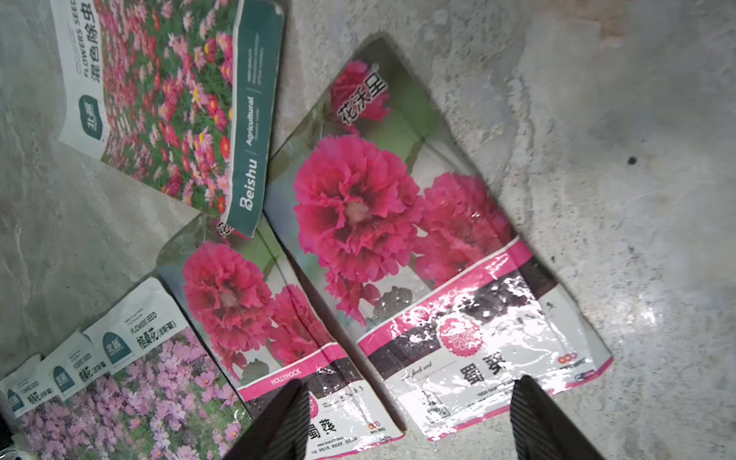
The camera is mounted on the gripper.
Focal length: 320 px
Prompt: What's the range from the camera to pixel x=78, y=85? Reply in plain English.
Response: 0.232 metres.

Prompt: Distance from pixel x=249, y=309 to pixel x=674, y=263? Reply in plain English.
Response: Around 0.227 metres.

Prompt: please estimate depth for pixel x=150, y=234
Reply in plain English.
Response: 0.243 metres from the camera.

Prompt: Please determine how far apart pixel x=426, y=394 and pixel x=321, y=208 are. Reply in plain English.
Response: approx 0.113 metres

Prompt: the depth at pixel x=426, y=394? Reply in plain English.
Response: Maybe 0.184 metres.

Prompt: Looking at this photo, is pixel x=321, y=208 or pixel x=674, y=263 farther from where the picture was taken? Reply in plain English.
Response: Looks like pixel x=321, y=208.

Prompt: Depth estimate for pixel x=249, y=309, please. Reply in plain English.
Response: Roughly 0.223 metres from the viewpoint.

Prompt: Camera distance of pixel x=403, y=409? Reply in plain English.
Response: The camera is 0.195 metres from pixel x=403, y=409.

